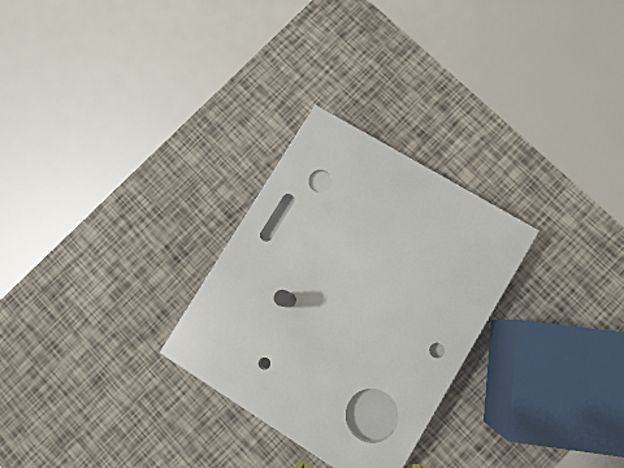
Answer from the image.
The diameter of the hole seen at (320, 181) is 1.2 centimetres.
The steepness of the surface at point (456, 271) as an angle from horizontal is 0 deg.
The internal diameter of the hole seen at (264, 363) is 0.6 centimetres.
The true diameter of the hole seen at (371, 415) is 2.4 centimetres.
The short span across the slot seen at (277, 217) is 0.6 centimetres.
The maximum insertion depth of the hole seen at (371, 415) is 0.7 centimetres.
